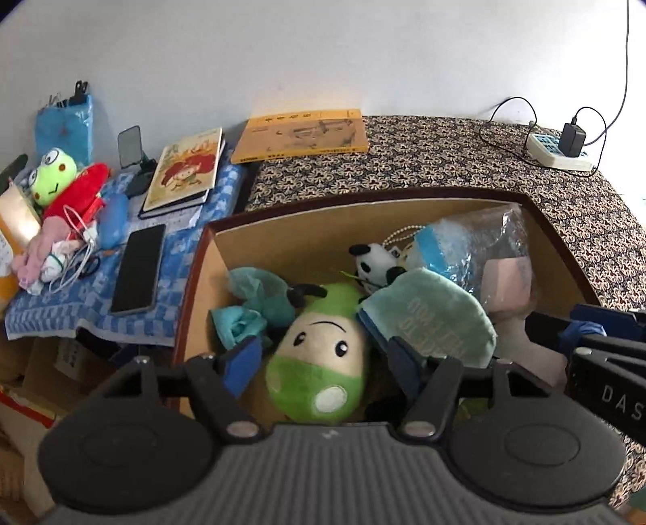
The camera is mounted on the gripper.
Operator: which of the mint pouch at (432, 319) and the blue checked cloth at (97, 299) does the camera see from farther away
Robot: The blue checked cloth
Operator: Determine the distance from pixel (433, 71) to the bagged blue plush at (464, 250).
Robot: 51.4 centimeters
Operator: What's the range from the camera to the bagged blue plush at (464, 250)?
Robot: 23.8 centimeters
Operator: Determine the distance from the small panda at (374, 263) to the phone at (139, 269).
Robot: 33.6 centimeters
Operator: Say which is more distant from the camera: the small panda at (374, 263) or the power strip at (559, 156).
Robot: The power strip
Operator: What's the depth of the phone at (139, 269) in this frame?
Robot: 37.4 centimeters
